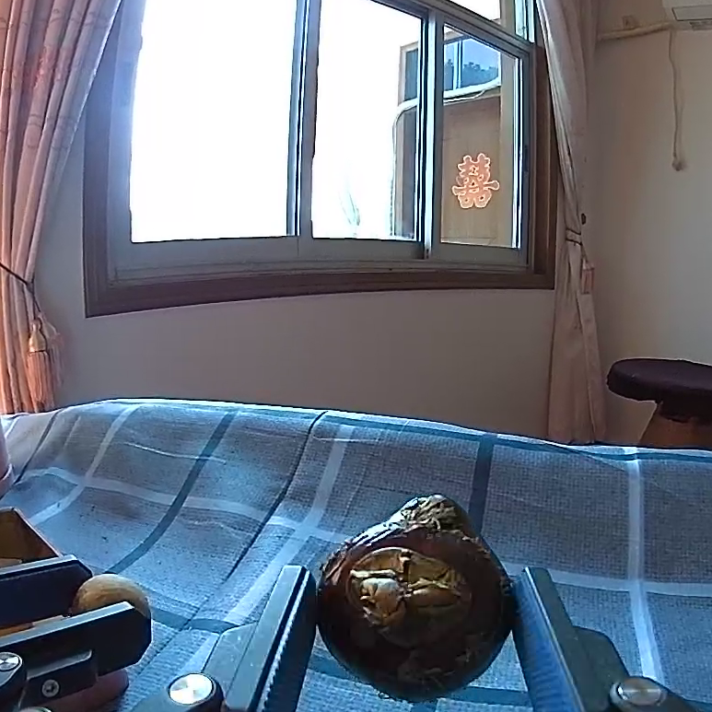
what's the real distance the dark brown wrinkled fruit at 415,604 to the dark stool at 692,396
190 centimeters
In the real world, how wide is the dark brown wrinkled fruit at 415,604?
4 centimeters
Which one is deeper in the image, the dark stool at 692,396 or the dark brown wrinkled fruit at 415,604?
The dark stool
